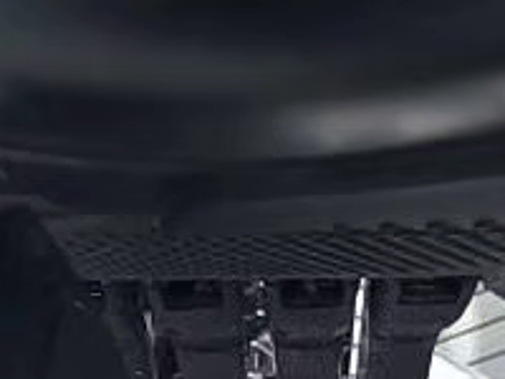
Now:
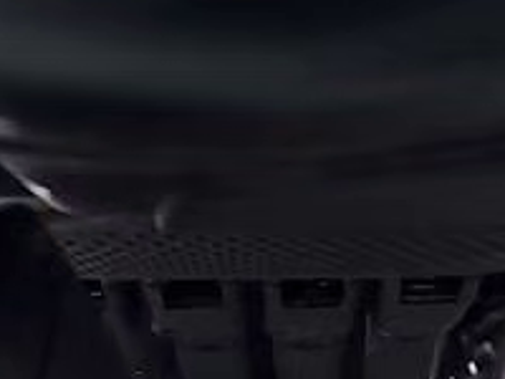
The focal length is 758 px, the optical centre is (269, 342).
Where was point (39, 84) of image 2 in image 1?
on the gripper
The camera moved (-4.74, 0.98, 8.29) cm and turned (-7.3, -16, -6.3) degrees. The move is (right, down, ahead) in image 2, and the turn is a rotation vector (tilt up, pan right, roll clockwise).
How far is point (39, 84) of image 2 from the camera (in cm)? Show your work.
In image 1: it moves with the camera, so can't triangulate
Depth by eye ≈ 4.8 cm
